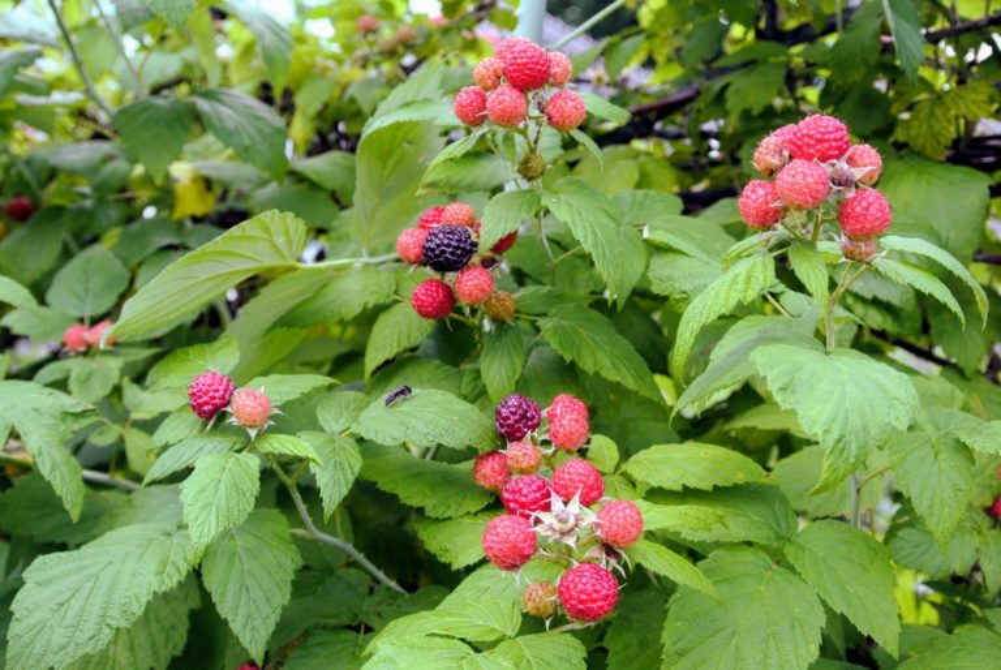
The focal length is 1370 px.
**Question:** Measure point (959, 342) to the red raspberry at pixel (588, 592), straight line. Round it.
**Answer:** about 23 cm

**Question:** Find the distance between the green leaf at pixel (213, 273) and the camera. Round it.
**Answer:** about 39 cm

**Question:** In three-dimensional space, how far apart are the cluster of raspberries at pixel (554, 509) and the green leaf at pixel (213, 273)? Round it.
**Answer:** about 15 cm

